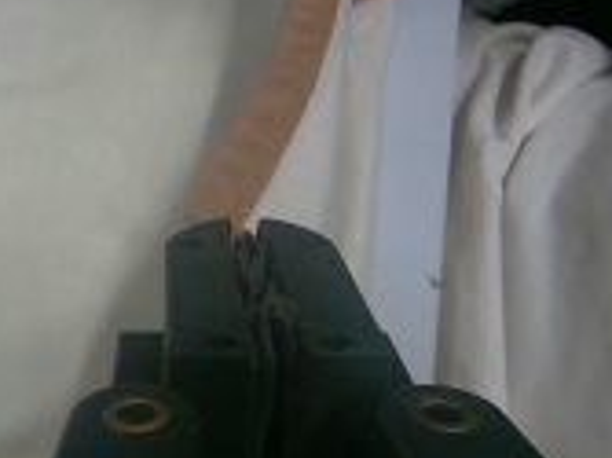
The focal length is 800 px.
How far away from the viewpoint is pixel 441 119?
202mm

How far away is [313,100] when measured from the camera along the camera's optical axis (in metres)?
0.18

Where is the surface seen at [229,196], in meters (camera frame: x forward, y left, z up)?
(0.147, 0.015, 0.006)

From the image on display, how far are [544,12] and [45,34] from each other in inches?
8.67

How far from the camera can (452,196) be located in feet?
0.77

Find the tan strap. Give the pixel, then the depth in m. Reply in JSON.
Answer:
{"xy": [273, 100], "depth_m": 0.166}

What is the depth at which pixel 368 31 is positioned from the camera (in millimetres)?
206

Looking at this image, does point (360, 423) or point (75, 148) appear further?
point (75, 148)

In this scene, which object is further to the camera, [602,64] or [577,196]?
[602,64]

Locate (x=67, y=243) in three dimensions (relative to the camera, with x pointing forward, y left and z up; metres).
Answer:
(0.156, 0.048, -0.003)

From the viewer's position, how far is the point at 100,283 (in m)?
0.15

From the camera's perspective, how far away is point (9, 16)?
0.607 feet

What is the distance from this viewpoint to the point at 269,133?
0.16m

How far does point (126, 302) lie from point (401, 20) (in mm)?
112

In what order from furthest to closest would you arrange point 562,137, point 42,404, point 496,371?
point 562,137 → point 496,371 → point 42,404

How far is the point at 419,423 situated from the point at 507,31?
0.27 metres

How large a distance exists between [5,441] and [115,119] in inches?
3.04

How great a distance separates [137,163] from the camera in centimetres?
17.1
